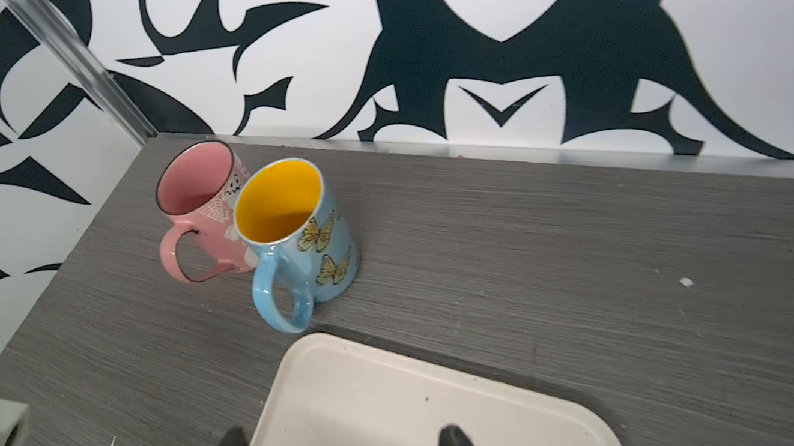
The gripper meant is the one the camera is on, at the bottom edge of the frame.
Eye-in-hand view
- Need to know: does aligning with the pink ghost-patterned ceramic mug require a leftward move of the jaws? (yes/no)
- Yes
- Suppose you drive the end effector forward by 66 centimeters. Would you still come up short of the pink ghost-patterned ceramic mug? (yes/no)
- No
